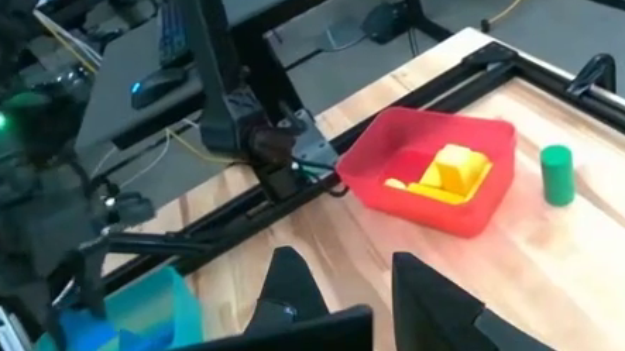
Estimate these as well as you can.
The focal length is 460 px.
**Distance to the spot at (330, 86) exceeds distance to the spot at (62, 337) by how much? Roughly is fine.**
Estimated 83 inches.

**From this vantage point, how far off is the spot at (548, 167)? Roughly is fine.**
I'd say 17 inches.

**How far is it from the spot at (511, 23) over to the spot at (548, 167)? Roughly is fine.**
I get 83 inches.

